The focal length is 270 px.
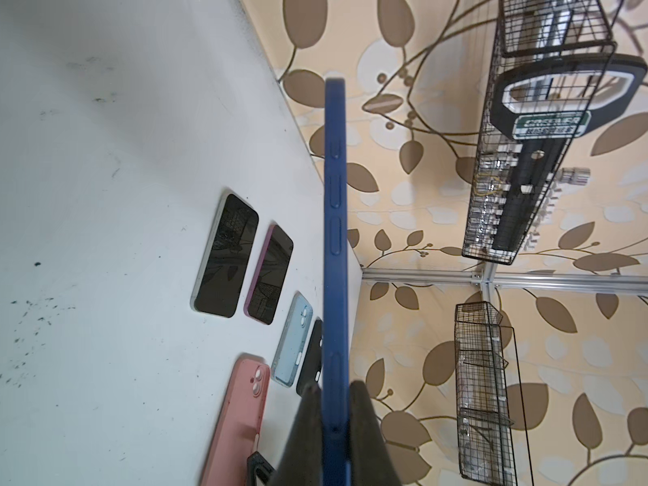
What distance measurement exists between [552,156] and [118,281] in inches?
20.02

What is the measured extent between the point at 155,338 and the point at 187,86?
26.3 cm

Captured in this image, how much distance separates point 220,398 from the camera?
36.4 centimetres

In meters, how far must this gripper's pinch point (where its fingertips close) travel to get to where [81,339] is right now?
0.242

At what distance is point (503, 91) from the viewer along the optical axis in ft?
0.982

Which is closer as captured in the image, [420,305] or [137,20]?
[137,20]

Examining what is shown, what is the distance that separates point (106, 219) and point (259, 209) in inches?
8.42

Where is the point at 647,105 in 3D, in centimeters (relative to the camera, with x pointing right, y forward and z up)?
(51.0, 40.0, 20.2)

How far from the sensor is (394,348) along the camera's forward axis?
2.839 feet

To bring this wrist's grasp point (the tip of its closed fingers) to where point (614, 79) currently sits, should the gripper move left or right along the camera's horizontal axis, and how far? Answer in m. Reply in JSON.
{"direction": "right", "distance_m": 0.289}

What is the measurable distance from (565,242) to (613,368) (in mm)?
318

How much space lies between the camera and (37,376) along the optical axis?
8.09 inches

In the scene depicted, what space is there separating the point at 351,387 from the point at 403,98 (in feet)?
1.690

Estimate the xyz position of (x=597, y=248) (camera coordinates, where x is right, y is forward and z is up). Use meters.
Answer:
(0.704, 0.659, -0.012)

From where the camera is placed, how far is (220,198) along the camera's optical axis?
365 mm

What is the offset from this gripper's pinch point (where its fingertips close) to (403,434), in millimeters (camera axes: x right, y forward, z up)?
(219, 643, -445)

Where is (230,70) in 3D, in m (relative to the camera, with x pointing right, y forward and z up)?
(-0.129, 0.383, 0.224)

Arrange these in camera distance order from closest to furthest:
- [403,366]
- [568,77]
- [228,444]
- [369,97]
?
[568,77], [228,444], [369,97], [403,366]

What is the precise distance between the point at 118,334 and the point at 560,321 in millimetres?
1000

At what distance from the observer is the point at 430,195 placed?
0.657 meters

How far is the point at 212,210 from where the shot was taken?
35.3 cm

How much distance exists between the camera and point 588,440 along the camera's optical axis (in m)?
0.599

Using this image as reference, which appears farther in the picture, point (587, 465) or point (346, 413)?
point (587, 465)

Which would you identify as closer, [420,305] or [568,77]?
[568,77]

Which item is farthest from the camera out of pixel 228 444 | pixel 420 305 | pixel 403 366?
pixel 420 305

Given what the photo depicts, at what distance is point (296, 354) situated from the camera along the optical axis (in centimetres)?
53.5

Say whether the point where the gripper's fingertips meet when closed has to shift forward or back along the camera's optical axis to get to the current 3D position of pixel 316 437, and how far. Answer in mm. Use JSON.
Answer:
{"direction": "back", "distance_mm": 26}
